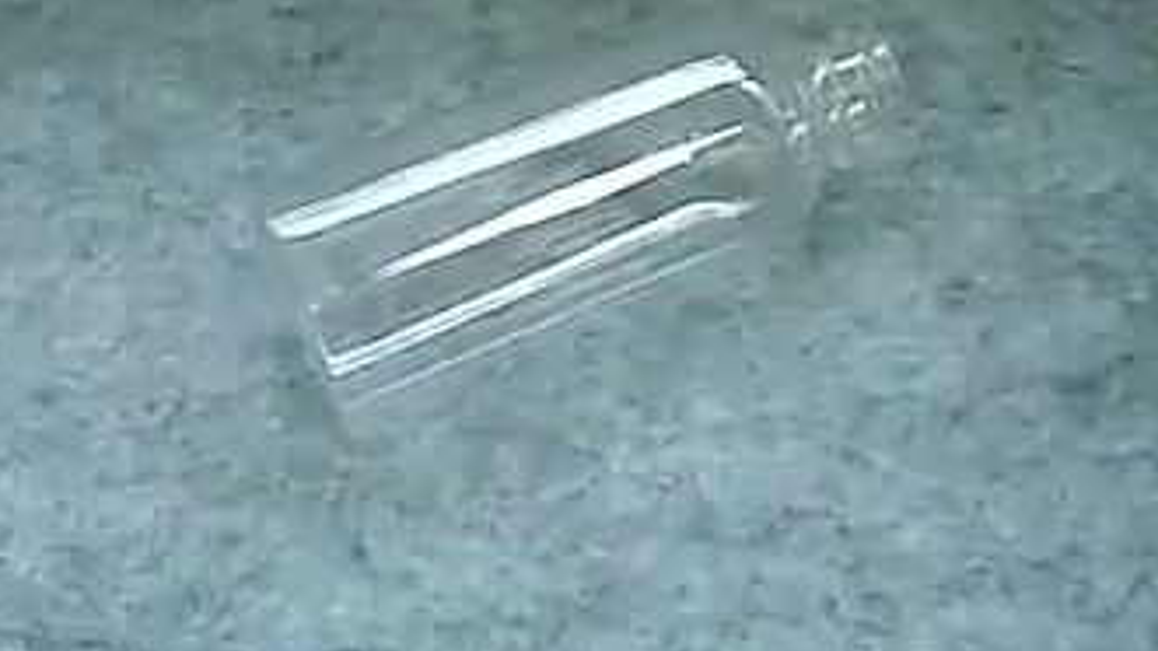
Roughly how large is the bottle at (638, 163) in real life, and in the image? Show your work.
True span ≈ 12.3 cm
Opposite edges: (303, 310), (893, 53)
Apparent span = √((893 − 303)² + (310 − 53)²) = 644 px
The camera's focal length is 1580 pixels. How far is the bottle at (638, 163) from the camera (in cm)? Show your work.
Depth = focal length × true span ÷ apparent span = 1580 × 12.3 ÷ 644 = 30.2 cm
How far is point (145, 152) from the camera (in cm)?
31.0
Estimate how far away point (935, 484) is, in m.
0.251
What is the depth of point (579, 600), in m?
0.246
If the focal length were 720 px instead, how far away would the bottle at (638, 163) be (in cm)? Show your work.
Depth = focal length × true span ÷ apparent span = 720 × 12.3 ÷ 644 = 13.8 cm
